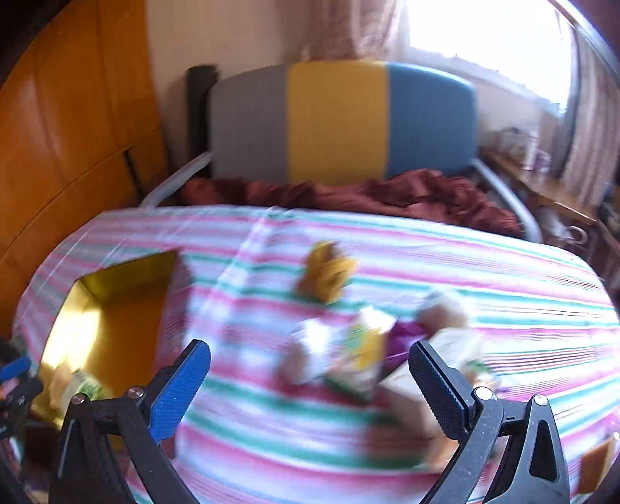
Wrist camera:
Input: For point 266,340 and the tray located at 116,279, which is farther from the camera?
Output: The tray located at 116,279.
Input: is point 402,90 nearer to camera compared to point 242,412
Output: No.
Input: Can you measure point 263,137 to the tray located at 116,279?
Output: 771 mm.
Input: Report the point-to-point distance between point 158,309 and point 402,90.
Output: 972 mm.
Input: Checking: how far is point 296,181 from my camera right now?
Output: 916 mm.
